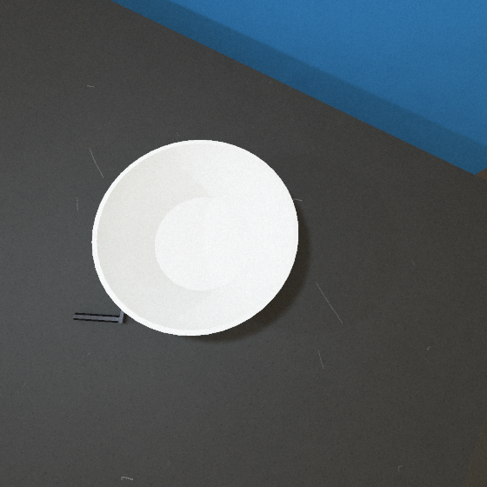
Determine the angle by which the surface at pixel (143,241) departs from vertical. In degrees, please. About 42 degrees.
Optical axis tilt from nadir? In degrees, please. About 16 degrees.
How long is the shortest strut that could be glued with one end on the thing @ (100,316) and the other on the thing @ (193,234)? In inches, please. About 1.5 inches.
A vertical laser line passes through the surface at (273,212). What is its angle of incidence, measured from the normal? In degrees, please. About 52 degrees.
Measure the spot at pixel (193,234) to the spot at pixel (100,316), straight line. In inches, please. About 5.8 inches.
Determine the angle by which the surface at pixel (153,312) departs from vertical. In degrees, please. About 35 degrees.
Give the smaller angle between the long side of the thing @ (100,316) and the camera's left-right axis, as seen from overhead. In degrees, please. About 4 degrees.
